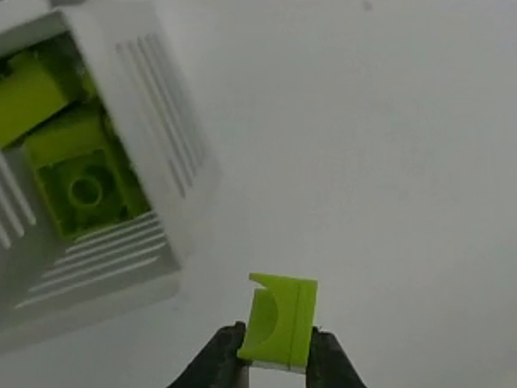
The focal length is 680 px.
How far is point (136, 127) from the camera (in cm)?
17.5
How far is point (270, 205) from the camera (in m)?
0.289
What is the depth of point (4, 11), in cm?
16.0
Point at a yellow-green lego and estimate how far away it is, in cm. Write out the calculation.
Location: (280, 318)
Edges: (271, 366), (284, 276)
Size in pixels = √((284 − 271)² + (366 − 276)²) = 91 px
Physical size ≈ 1.7 cm
Depth = focal length × physical size ÷ size in pixels = 680 × 1.7 ÷ 91 = 12.7 cm
